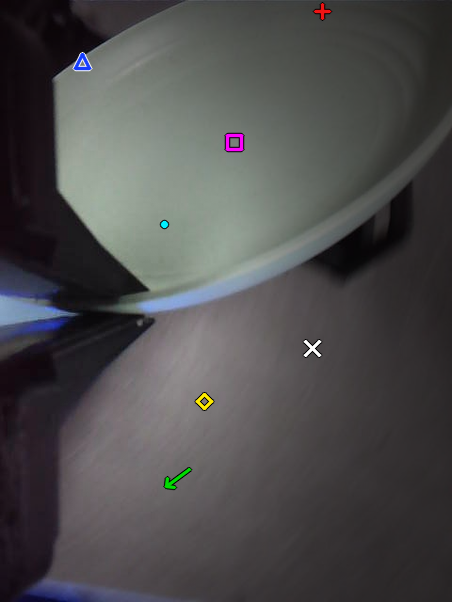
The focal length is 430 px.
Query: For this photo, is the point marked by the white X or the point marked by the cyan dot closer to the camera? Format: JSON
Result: {"answer": "point marked by the cyan dot"}
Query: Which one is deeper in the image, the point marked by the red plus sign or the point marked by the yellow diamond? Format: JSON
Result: {"answer": "point marked by the yellow diamond"}
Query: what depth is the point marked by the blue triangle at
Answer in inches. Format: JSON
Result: {"answer_in": 8.2}
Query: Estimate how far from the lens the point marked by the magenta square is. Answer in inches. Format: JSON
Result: {"answer_in": 6.5}
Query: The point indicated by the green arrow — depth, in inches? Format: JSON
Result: {"answer_in": 10.4}
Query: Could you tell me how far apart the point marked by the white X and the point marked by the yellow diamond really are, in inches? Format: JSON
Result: {"answer_in": 4.2}
